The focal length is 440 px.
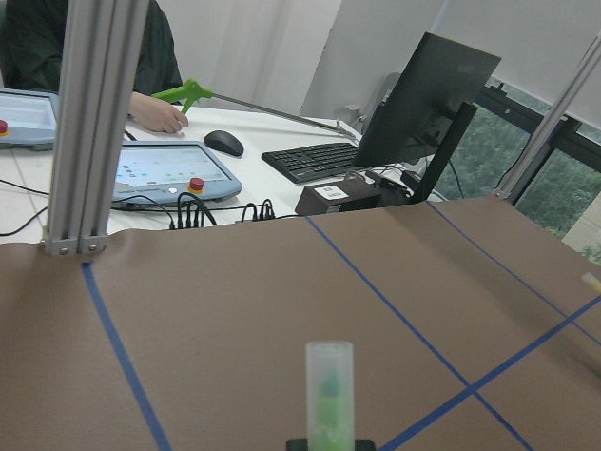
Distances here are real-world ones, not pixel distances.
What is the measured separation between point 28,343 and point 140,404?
12.5cm

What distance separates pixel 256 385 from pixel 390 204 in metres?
0.76

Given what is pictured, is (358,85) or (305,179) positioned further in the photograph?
(358,85)

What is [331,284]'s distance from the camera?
26.69 inches

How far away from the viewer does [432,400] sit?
21.88 inches

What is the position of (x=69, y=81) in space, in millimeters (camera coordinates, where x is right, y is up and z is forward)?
(-215, 134, 411)

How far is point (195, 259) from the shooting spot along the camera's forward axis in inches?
24.08

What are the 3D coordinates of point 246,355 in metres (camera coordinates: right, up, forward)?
(-0.062, -0.150, 0.509)

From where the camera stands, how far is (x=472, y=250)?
957 mm

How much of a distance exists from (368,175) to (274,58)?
1.48 meters

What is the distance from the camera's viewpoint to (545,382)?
672 mm

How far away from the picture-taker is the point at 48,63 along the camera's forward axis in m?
1.08

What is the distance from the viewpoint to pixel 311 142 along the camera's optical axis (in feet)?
4.70

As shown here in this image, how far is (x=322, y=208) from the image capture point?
3.222ft

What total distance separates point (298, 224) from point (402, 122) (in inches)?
16.53

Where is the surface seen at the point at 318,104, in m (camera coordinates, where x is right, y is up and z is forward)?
(0.097, 0.668, 2.436)

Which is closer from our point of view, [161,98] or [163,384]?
[163,384]

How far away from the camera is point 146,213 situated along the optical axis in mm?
821

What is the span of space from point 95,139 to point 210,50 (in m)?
2.28

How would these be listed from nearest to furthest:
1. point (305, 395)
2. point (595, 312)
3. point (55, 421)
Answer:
1. point (55, 421)
2. point (305, 395)
3. point (595, 312)

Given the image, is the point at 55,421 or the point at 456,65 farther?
the point at 456,65

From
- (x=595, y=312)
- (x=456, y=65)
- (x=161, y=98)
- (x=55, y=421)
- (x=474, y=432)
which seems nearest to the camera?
(x=55, y=421)

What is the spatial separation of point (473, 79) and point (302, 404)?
99.9cm
